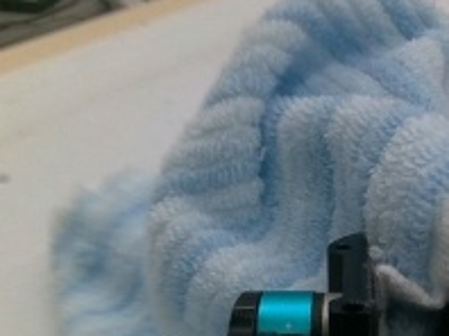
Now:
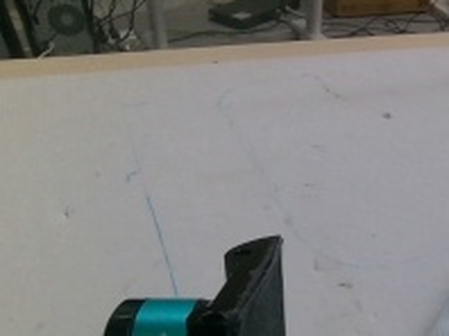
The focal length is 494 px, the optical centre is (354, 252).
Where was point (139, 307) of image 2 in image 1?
on the gripper
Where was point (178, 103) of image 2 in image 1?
out of view
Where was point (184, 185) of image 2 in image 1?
out of view
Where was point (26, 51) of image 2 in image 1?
out of view
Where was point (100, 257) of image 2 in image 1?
out of view
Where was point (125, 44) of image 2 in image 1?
out of view
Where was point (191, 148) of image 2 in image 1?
out of view
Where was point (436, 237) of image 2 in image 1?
out of view
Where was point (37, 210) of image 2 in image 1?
out of view
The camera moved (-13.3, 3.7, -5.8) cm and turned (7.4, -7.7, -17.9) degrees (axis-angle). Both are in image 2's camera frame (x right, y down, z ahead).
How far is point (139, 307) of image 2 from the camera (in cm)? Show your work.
Same point in image 1: it moves with the camera, so can't triangulate
Depth: about 7.9 cm
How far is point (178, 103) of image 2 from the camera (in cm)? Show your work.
Same point in image 1: out of view, so can't triangulate
Depth: about 28.4 cm
